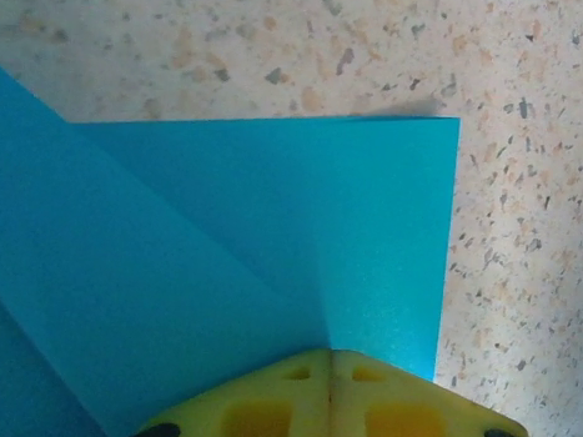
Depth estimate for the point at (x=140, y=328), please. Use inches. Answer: 2.8 in
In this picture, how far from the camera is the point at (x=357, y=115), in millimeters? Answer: 85 mm
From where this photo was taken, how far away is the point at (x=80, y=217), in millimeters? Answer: 63 mm
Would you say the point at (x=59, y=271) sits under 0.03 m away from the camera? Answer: no
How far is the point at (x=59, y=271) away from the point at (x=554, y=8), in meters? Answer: 0.117 m
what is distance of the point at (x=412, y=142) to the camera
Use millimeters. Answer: 91 mm
